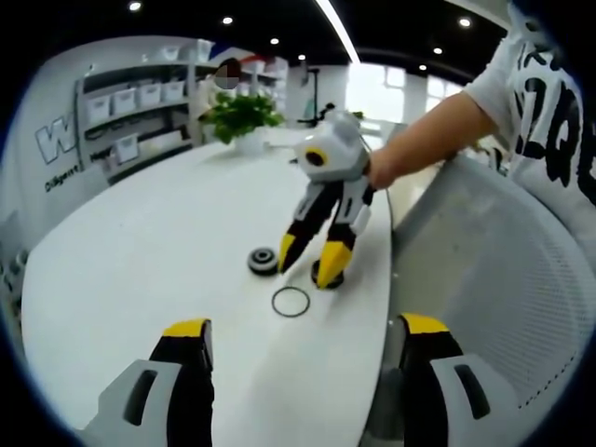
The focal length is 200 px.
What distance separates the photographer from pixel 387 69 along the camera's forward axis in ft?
10.521

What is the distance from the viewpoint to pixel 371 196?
0.706 feet

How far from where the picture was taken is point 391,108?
3.595 metres

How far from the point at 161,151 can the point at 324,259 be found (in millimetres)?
2576

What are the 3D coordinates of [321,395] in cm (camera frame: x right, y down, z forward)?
(1.7, 14.7, 12.9)

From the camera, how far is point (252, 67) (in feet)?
8.463

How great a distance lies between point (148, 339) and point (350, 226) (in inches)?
10.47

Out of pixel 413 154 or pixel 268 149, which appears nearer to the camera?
pixel 413 154

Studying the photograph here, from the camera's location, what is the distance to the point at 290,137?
1.265 metres

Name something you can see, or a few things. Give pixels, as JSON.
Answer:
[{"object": "loose black rubber ring", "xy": [291, 303]}]

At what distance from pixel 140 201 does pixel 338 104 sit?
455.0 centimetres

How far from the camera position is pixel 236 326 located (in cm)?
18.7

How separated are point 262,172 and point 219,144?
766mm

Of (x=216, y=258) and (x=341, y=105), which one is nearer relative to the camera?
(x=216, y=258)

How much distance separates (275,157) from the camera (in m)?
0.760

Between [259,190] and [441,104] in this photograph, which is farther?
[259,190]

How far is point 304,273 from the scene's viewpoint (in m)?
0.258

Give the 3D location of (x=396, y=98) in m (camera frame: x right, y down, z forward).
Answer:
(2.151, -3.005, 3.467)
